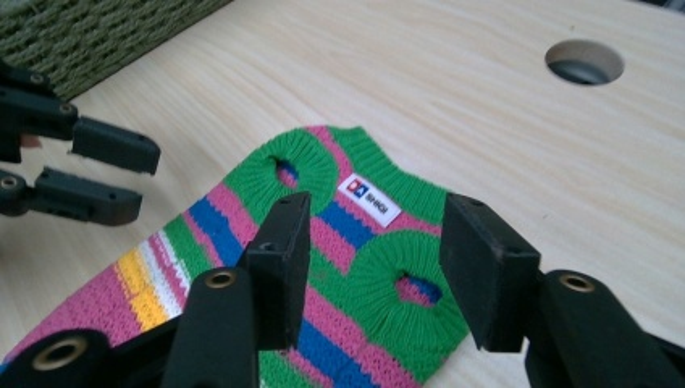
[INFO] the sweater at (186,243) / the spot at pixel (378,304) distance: 11.6 cm
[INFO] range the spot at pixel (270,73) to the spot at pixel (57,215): 17.9 cm
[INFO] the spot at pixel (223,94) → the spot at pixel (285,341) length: 24.4 cm
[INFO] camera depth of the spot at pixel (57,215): 16.0 cm
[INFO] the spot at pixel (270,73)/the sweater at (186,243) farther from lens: the spot at pixel (270,73)
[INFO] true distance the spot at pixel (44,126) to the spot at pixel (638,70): 35.4 cm
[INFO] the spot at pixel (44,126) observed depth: 17.7 cm
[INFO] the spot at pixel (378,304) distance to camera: 16.6 cm
